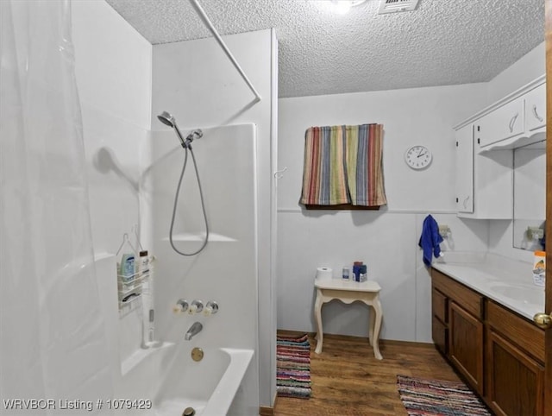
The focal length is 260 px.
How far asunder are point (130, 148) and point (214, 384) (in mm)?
1585

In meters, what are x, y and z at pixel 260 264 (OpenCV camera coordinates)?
(-0.10, 0.38, 1.73)

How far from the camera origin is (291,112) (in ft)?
9.39

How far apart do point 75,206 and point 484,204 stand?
2788 millimetres

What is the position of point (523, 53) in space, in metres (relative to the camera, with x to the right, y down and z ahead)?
(1.93, -1.21, 2.02)

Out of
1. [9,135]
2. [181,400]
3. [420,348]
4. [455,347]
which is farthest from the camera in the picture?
[420,348]

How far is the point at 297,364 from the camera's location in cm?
223

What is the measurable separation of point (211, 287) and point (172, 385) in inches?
25.5

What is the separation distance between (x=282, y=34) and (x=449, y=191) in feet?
6.86

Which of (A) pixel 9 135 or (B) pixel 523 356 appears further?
(B) pixel 523 356

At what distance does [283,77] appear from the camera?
2.44 metres

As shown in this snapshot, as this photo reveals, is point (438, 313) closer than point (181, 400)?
No

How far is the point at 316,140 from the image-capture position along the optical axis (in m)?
2.75

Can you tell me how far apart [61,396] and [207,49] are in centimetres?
198

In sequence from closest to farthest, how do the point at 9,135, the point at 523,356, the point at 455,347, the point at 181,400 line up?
the point at 9,135
the point at 523,356
the point at 181,400
the point at 455,347

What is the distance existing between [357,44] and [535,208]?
72.2 inches

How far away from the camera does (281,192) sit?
2883mm

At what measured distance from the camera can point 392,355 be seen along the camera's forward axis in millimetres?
2406

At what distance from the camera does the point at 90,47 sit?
140 cm

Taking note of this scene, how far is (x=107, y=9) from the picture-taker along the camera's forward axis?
1.52m

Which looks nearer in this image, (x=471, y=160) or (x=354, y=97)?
(x=471, y=160)

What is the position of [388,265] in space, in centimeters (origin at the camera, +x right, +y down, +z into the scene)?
(114, 58, 263)

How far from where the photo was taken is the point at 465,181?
238 cm
